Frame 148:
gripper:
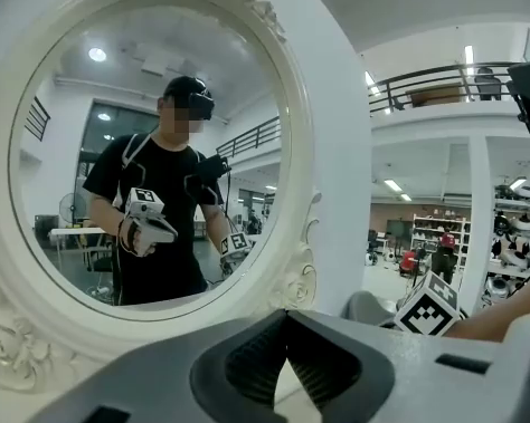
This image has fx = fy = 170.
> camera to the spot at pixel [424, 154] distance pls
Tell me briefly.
Roughly 2.156 m.
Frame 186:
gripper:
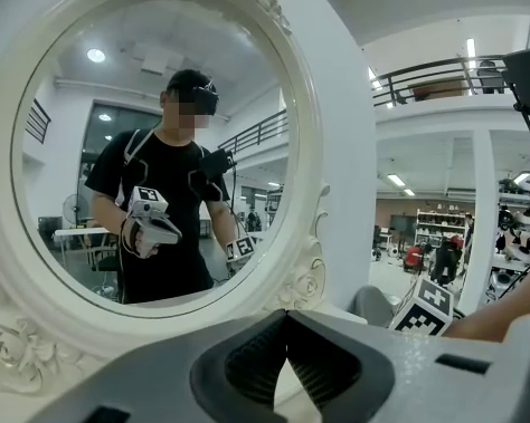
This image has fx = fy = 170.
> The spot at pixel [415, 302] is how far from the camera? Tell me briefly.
Approximately 0.144 m.
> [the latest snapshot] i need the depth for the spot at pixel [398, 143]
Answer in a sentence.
The depth is 2.253 m.
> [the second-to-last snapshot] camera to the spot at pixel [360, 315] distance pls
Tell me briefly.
About 0.565 m from the camera.
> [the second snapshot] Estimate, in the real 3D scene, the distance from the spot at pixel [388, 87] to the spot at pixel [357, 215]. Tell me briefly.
About 3.280 m.
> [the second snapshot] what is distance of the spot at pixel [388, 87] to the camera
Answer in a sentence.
The depth is 2.171 m.
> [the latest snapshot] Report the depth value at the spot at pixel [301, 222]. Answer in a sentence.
The camera is 0.324 m from the spot at pixel [301, 222].
